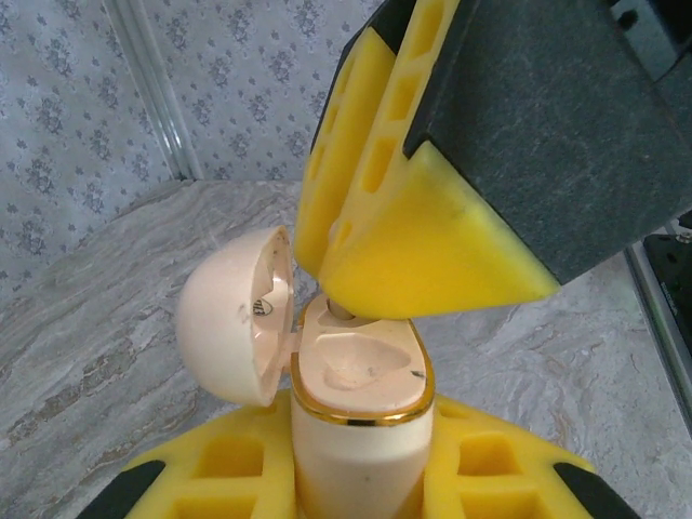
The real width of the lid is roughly two centimetres.
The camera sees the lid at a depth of seven centimetres.
